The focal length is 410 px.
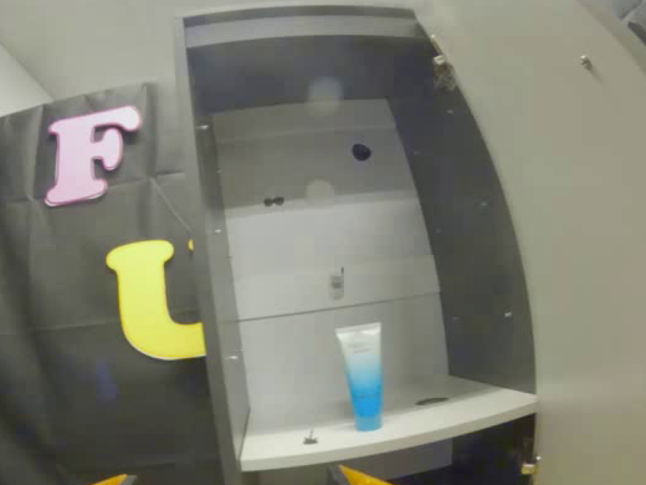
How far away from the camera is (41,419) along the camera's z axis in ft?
2.316

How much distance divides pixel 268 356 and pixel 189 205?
1.245 feet

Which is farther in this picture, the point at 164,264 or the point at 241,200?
the point at 164,264

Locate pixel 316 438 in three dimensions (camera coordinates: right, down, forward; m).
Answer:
(0.002, 0.262, 0.421)

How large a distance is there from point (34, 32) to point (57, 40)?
0.185 meters

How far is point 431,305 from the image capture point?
72.8cm

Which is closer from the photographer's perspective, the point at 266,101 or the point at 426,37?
the point at 426,37

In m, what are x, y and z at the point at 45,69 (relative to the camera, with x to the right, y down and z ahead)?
(-1.817, -1.489, 2.043)

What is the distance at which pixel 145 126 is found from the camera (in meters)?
1.071

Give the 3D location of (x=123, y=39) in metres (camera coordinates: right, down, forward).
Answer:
(-1.192, -1.590, 2.071)

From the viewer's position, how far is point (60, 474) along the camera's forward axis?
67.5 cm

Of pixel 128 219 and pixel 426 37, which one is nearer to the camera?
pixel 426 37

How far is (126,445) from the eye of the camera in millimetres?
741

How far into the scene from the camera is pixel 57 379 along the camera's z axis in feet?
2.471

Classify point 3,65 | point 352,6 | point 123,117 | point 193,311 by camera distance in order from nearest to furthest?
point 352,6 < point 193,311 < point 123,117 < point 3,65

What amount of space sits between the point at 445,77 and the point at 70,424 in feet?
3.741

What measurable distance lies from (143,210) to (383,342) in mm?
709

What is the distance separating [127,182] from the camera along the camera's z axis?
98.9 cm

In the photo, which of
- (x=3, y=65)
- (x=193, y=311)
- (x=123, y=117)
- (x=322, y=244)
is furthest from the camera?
(x=3, y=65)

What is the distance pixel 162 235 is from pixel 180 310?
0.228 meters

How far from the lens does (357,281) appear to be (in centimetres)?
72.3

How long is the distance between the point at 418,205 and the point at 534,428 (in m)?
0.518

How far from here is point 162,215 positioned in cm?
97.0
